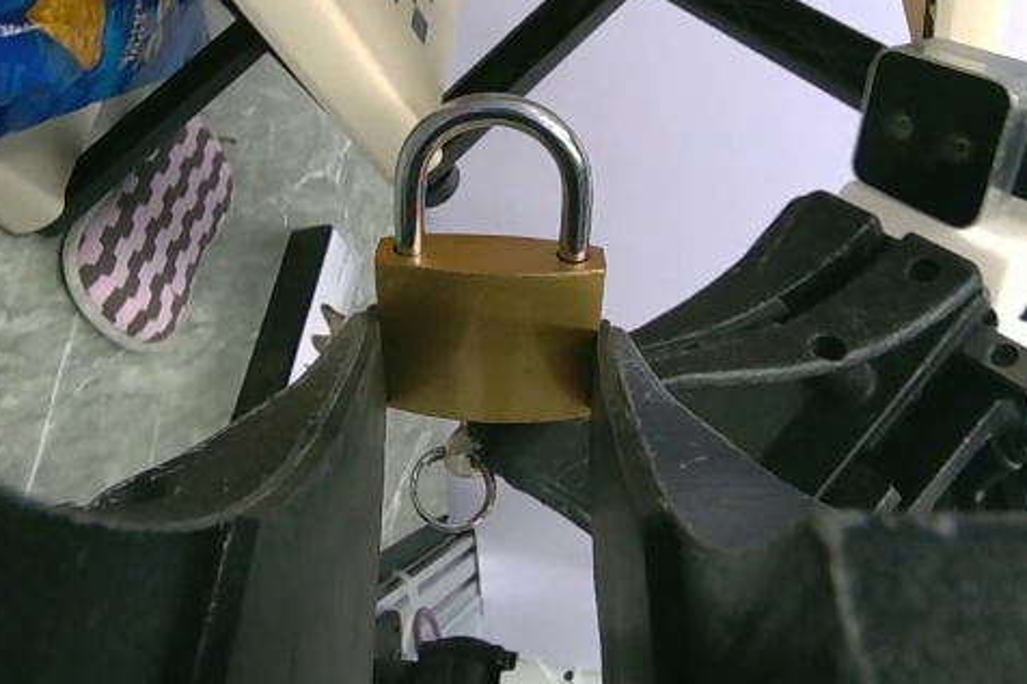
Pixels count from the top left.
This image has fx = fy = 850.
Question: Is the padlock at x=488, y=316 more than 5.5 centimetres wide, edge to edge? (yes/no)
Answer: No

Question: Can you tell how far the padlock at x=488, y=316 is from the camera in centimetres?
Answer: 13.3 centimetres

